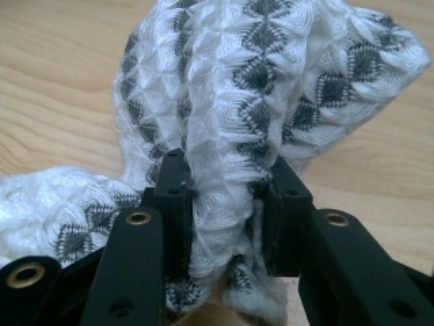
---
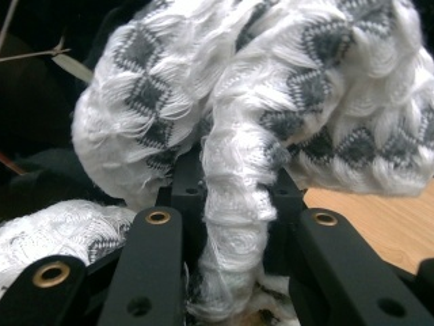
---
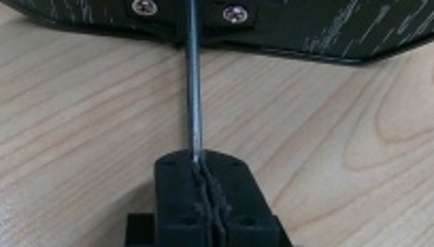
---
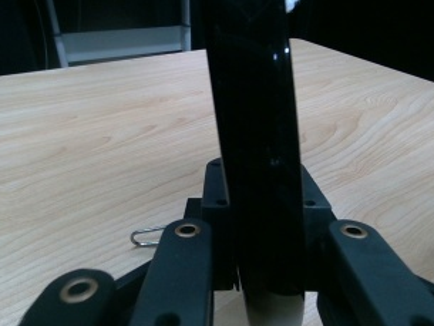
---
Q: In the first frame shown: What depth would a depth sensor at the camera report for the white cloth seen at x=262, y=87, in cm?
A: 6.9 cm
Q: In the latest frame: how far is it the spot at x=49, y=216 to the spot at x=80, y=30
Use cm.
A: 161.1 cm
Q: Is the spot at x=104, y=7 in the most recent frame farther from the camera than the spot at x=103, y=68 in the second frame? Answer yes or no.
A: yes
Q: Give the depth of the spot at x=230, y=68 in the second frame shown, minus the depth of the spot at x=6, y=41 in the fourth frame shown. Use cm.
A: -125.2 cm
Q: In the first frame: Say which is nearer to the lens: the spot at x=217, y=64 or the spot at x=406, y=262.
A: the spot at x=217, y=64
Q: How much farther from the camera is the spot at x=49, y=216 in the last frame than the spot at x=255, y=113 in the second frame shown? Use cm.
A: 14.8 cm
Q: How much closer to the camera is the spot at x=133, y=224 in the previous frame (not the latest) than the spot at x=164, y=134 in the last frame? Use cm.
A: 23.9 cm
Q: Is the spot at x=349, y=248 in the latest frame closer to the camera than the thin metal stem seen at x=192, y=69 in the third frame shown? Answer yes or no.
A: yes
